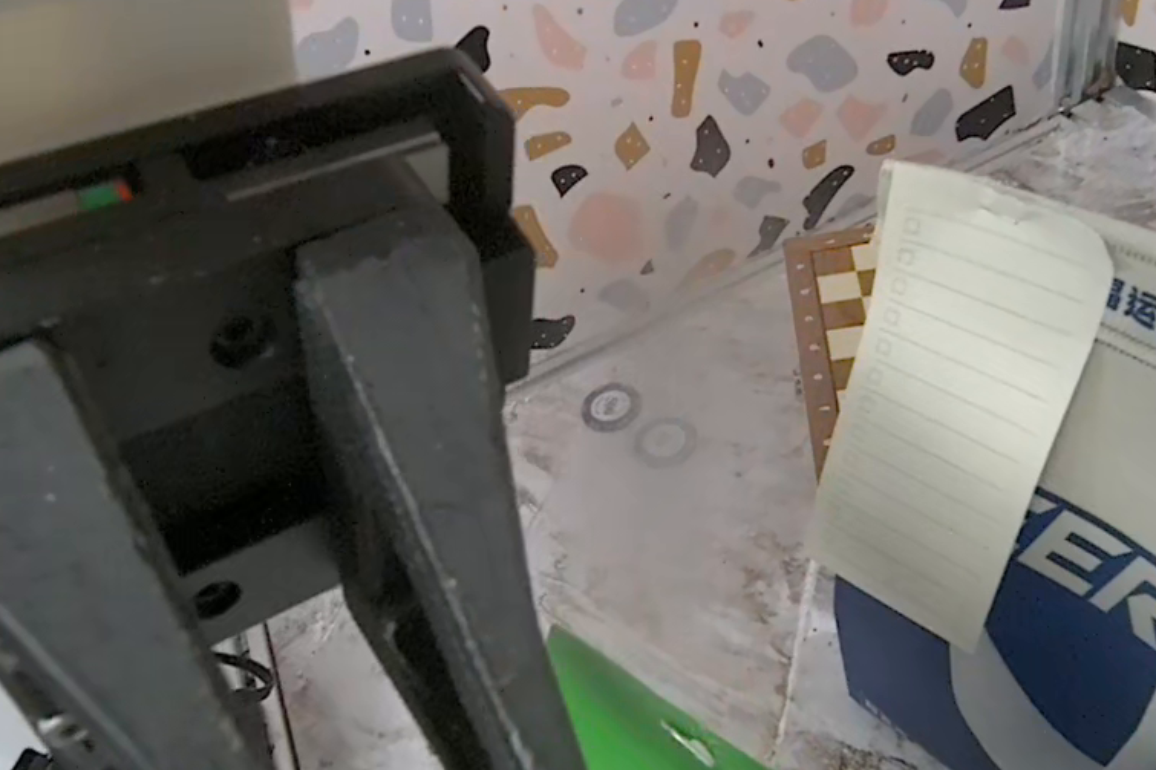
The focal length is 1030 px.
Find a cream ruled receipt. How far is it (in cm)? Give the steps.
Position in the image: (992, 271)
Endpoints: (901, 611), (1007, 190)
Apparent span = sqrt((1007 - 901)^2 + (611 - 190)^2) = 434 px
Real span ≈ 13.5 cm
Depth = focal length * real span / apparent span = 1030 * 13.5 / 434 = 32.0 cm
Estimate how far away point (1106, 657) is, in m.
0.338
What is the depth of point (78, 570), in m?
0.097
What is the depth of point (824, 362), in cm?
62.0
